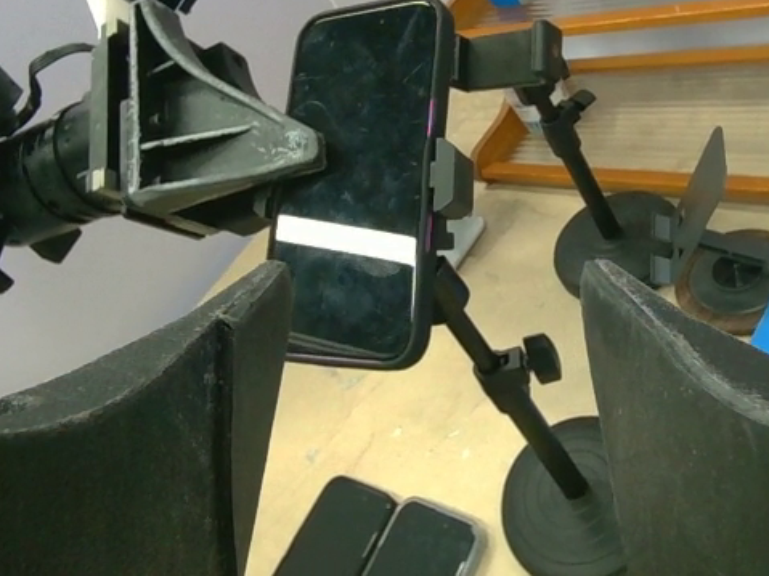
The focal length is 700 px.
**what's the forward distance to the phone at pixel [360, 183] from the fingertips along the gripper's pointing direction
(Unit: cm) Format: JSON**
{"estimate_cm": 9.3}

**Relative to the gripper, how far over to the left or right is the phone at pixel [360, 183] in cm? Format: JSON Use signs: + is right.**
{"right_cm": -3.0}

